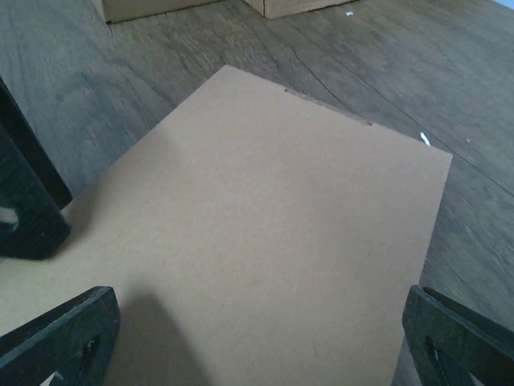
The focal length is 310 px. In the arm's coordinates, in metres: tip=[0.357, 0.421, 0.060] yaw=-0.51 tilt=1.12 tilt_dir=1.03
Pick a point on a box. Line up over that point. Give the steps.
Box: pixel (258, 233)
Going straight down, the gripper lands at: (258, 325)
Gap right in the picture ~ 0.000 m
Gap up in the picture ~ 0.037 m
Picture right, in the arm's axes = (cos(yaw), sin(yaw)) = (cos(-0.51), sin(-0.51)) = (0.873, -0.488)
Picture up, in the arm's axes = (-sin(yaw), cos(yaw)) = (0.488, 0.873)
Move = gap right * picture right + gap up * picture up = 0.000 * (0.873, -0.488) + 0.037 * (0.488, 0.873) = (0.018, 0.032) m
New position = tip + move = (0.357, 0.421) + (0.018, 0.032) = (0.375, 0.453) m
Distance to move = sqrt(0.018**2 + 0.032**2) = 0.037 m
Lined up to begin with (within 0.02 m)? 0.037 >= 0.02, so no
